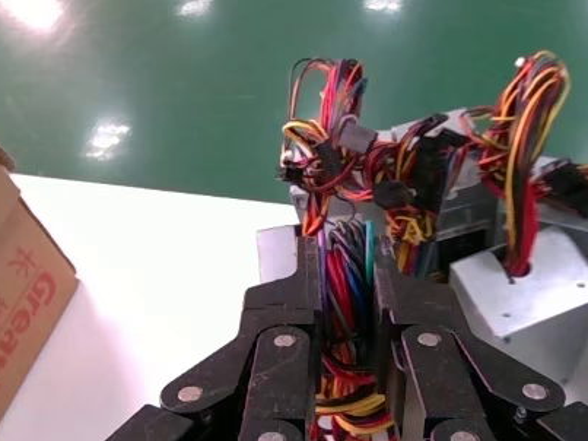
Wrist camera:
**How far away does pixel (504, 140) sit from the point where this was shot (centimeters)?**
~44.1 cm

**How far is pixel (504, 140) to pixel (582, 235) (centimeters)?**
~8.4 cm

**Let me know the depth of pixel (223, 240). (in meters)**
~0.680 m

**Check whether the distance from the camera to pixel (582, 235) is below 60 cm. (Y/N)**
Y

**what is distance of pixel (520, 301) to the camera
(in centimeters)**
~40.1 cm

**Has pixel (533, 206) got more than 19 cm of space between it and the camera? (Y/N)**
Y

